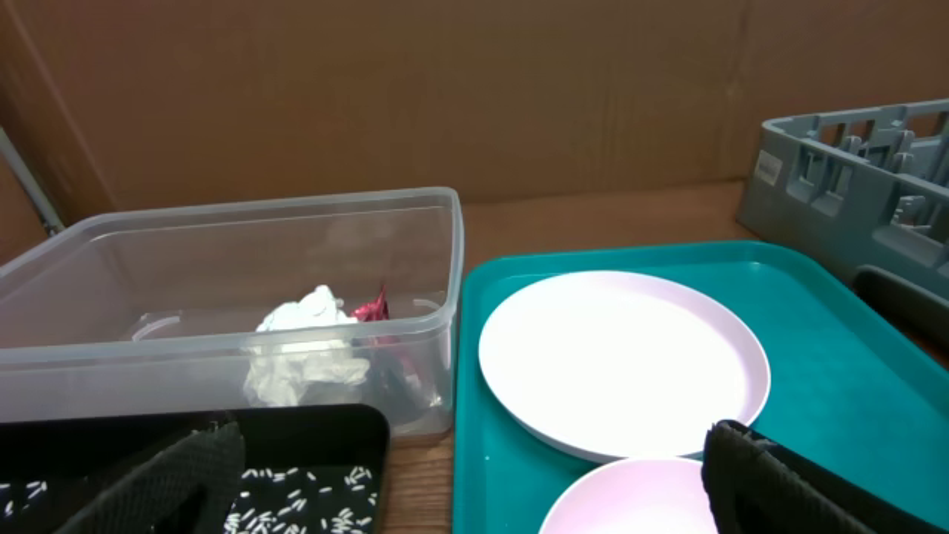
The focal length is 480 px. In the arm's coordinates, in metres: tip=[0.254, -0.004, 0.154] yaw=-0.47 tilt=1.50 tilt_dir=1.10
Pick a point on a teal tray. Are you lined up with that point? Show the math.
Teal tray: pixel (854, 413)
Where the gripper would land if it went straight down: below the picture
Error right in the picture ≈ 0.222 m
Error up in the picture ≈ 0.141 m
Picture right, in the arm's axes = (cos(yaw), sin(yaw)) = (cos(-0.47), sin(-0.47)) = (0.892, -0.453)
Picture up, in the arm's axes = (-sin(yaw), cos(yaw)) = (0.453, 0.892)
Move = error right · picture right + error up · picture up = 0.222 · (0.892, -0.453) + 0.141 · (0.453, 0.892) = (0.262, 0.025) m
Goal = tip + move = (0.254, -0.004) + (0.262, 0.025) = (0.516, 0.021) m
Distance to move = √(0.262² + 0.025²) = 0.263 m
Lined up (within 0.02 m)? 0.263 ≥ 0.02, so no
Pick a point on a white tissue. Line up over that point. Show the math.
White tissue: pixel (291, 365)
Where the gripper would land if it went straight down: below the picture
Error right in the picture ≈ -0.102 m
Error up in the picture ≈ 0.128 m
Picture right, in the arm's axes = (cos(yaw), sin(yaw)) = (cos(-0.47), sin(-0.47)) = (0.892, -0.453)
Picture up, in the arm's axes = (-sin(yaw), cos(yaw)) = (0.453, 0.892)
Move = error right · picture right + error up · picture up = -0.102 · (0.892, -0.453) + 0.128 · (0.453, 0.892) = (-0.033, 0.160) m
Goal = tip + move = (0.254, -0.004) + (-0.033, 0.160) = (0.221, 0.156) m
Distance to move = √((-0.033)² + 0.160²) = 0.163 m
Lined up before the move (within 0.02 m)? 0.163 ≥ 0.02, so no
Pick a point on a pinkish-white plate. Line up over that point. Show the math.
Pinkish-white plate: pixel (625, 362)
Where the gripper would land if it went straight down: below the picture
Error right in the picture ≈ 0.096 m
Error up in the picture ≈ 0.193 m
Picture right, in the arm's axes = (cos(yaw), sin(yaw)) = (cos(-0.47), sin(-0.47)) = (0.892, -0.453)
Picture up, in the arm's axes = (-sin(yaw), cos(yaw)) = (0.453, 0.892)
Move = error right · picture right + error up · picture up = 0.096 · (0.892, -0.453) + 0.193 · (0.453, 0.892) = (0.173, 0.129) m
Goal = tip + move = (0.254, -0.004) + (0.173, 0.129) = (0.427, 0.125) m
Distance to move = √(0.173² + 0.129²) = 0.216 m
Lined up before the move (within 0.02 m)? 0.216 ≥ 0.02, so no
